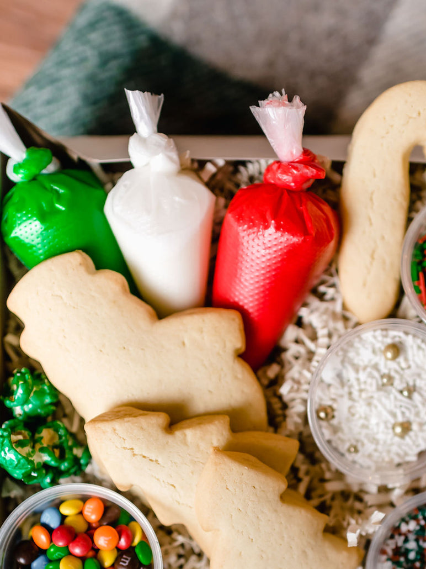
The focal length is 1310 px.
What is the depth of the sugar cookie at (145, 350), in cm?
47.1
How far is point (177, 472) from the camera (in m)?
0.463
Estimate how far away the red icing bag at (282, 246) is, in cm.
46.6
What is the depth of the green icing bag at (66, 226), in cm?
46.7
